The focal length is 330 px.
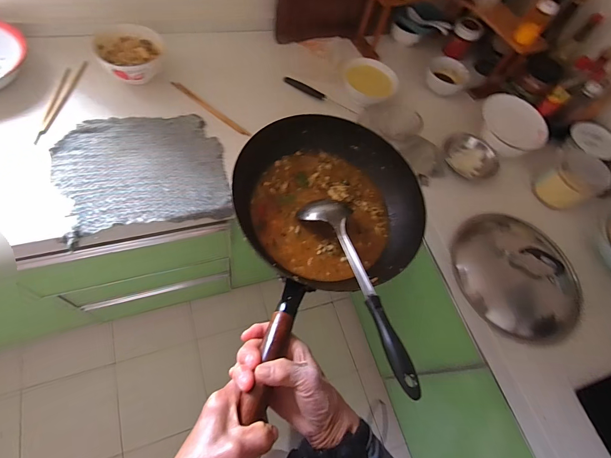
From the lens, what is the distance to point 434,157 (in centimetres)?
80.5

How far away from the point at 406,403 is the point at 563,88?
3.759 ft

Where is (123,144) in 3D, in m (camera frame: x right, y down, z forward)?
(-0.405, -0.188, 0.722)

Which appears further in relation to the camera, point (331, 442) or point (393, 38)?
point (393, 38)

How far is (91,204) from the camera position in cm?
64.4

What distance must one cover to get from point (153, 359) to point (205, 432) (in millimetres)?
1084

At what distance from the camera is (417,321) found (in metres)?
1.387

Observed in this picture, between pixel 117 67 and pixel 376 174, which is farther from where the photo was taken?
pixel 117 67

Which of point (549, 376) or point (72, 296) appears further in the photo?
point (72, 296)

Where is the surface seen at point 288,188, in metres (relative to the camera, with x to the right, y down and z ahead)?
(-0.029, -0.068, 0.554)

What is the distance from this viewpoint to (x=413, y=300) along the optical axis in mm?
1397

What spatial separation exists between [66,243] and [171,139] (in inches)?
12.23

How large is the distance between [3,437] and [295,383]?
129.7 cm

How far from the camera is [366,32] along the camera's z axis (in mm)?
1016

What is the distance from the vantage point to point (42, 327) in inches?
63.56

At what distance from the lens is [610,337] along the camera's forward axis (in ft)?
2.520

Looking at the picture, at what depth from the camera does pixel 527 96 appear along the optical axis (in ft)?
3.006

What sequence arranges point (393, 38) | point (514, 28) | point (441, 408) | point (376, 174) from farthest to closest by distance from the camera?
1. point (441, 408)
2. point (393, 38)
3. point (514, 28)
4. point (376, 174)

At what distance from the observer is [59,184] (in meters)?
0.653

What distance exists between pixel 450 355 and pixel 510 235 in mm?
705

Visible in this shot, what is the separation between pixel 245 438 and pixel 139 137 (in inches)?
26.48

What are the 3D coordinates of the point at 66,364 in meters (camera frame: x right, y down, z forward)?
(-0.866, 0.490, 1.181)

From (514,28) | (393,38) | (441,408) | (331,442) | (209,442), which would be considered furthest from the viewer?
(441,408)
